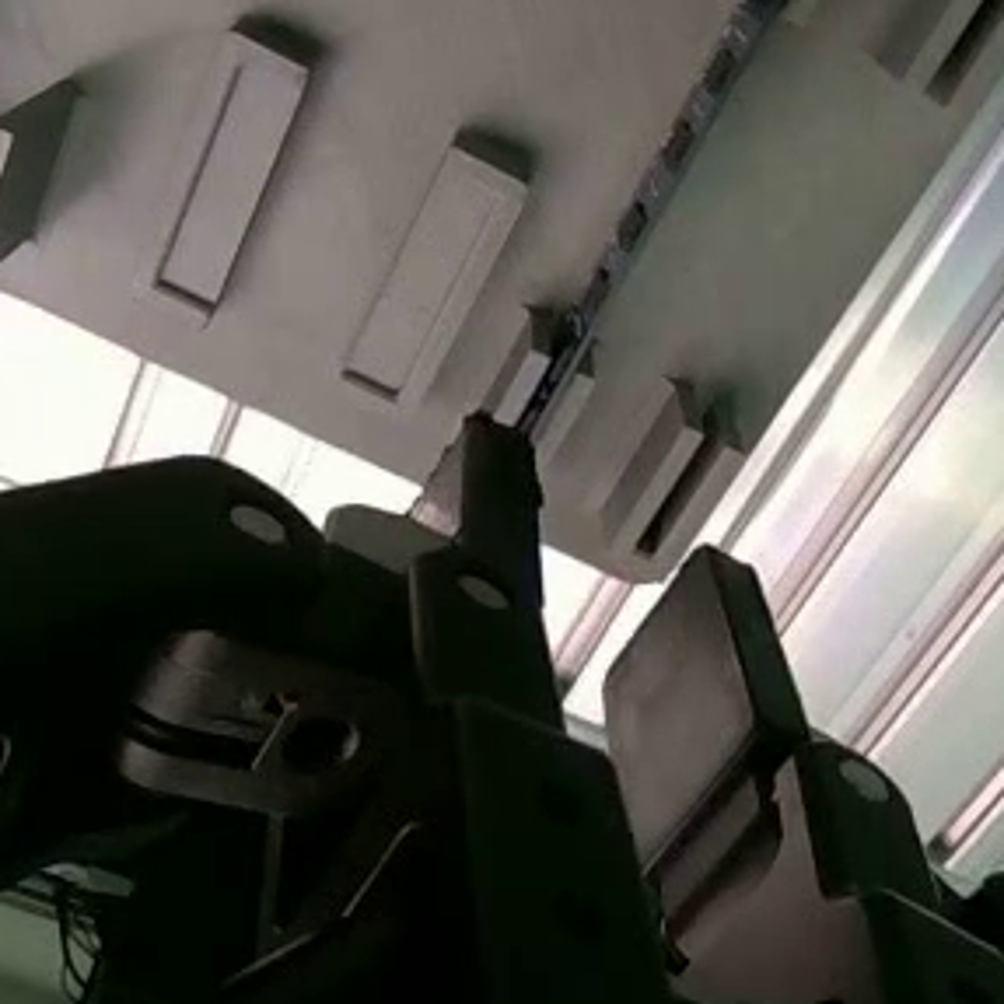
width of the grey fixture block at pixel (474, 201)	1.9 cm
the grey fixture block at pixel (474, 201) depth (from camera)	27.5 cm
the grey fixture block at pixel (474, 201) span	5.4 cm
